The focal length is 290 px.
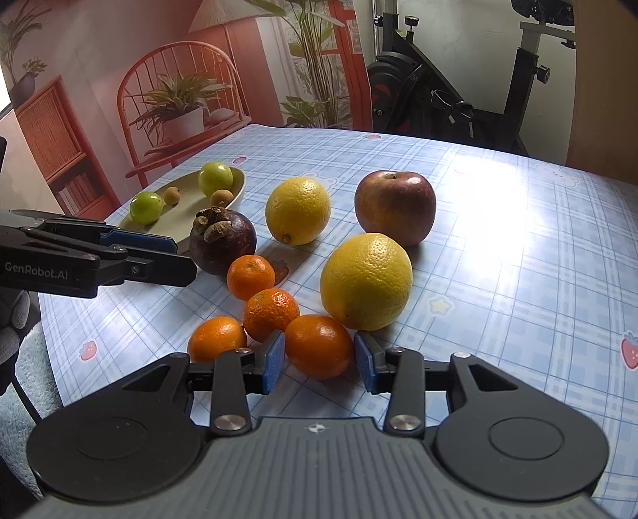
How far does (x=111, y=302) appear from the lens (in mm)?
296

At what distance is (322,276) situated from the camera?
0.190m

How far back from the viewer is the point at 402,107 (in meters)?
1.118

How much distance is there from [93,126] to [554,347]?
1167 millimetres

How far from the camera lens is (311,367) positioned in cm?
13.7

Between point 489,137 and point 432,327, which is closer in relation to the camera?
point 432,327

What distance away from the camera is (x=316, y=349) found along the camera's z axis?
136 mm

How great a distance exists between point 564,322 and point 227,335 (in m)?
0.228

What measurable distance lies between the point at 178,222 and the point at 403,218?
0.291 metres

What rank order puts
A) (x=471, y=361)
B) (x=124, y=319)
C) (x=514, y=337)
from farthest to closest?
(x=124, y=319), (x=514, y=337), (x=471, y=361)

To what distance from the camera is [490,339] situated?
172 millimetres

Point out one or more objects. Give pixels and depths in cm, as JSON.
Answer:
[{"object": "mangosteen", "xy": [222, 244], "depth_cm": 24.1}]

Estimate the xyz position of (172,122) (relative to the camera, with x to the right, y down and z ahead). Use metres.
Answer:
(-0.479, -0.482, 0.871)

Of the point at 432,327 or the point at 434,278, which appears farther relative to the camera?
the point at 434,278

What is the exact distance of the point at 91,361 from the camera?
0.235m

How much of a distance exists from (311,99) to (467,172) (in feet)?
2.949

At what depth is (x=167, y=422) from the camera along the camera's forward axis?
5.3 centimetres

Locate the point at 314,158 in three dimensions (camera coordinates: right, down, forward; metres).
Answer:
(0.001, -0.161, 0.443)
